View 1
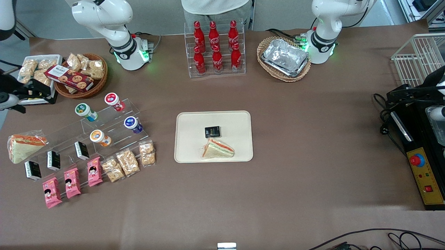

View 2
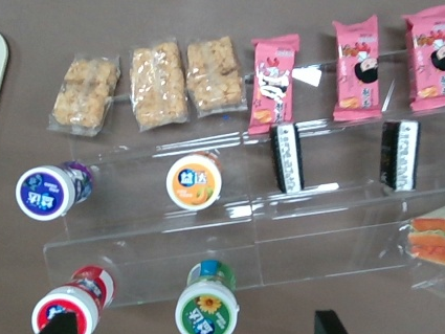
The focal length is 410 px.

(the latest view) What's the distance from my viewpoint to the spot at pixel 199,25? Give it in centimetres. Approximately 55.7 cm.
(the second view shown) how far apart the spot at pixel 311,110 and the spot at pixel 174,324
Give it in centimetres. ~37.3 cm
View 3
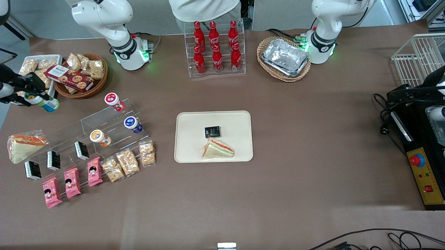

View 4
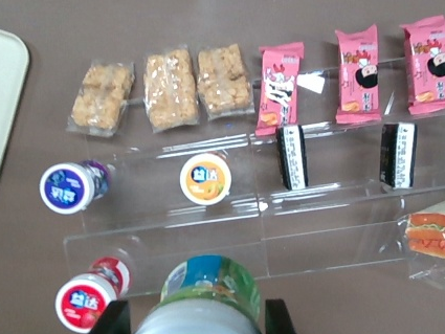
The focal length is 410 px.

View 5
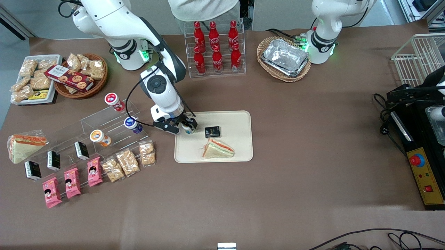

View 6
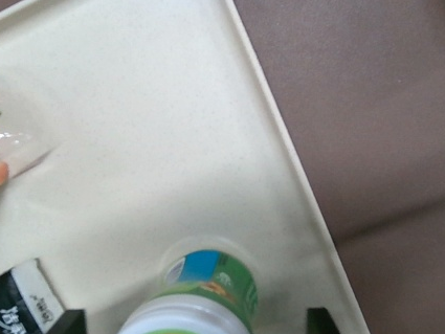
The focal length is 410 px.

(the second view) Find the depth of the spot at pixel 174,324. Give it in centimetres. 59.7 cm.
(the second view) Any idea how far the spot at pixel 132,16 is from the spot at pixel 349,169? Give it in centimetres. Roughly 36.8 cm.
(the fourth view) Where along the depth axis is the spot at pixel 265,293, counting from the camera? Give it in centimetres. I'd say 61.6 cm.
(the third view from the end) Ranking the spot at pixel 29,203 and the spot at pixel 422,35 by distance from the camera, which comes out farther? The spot at pixel 29,203, I'd say.
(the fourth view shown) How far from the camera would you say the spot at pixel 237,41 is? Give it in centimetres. I'd say 59.0 cm.
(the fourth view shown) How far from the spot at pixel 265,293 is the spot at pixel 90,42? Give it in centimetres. Somewhere around 46.0 cm.
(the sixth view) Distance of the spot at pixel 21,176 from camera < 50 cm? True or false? true
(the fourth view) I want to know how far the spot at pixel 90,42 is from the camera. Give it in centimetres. Estimated at 59.8 cm.
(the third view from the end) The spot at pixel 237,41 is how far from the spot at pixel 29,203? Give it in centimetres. The distance is about 39.9 cm.
